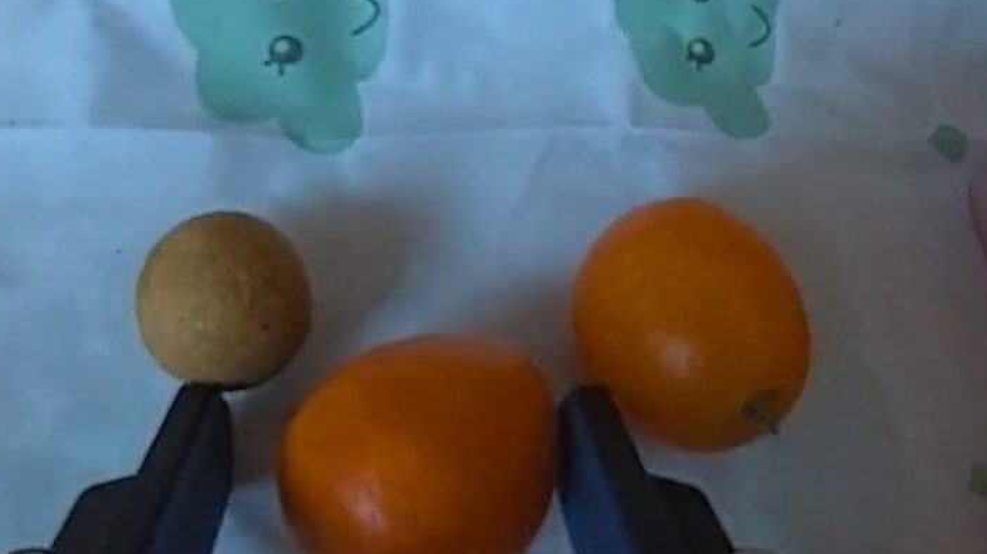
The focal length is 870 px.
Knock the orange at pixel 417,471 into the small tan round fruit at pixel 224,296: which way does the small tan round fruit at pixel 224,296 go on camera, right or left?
left

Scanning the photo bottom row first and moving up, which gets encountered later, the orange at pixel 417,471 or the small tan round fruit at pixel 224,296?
the small tan round fruit

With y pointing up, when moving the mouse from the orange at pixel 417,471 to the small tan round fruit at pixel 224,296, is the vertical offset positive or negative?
positive

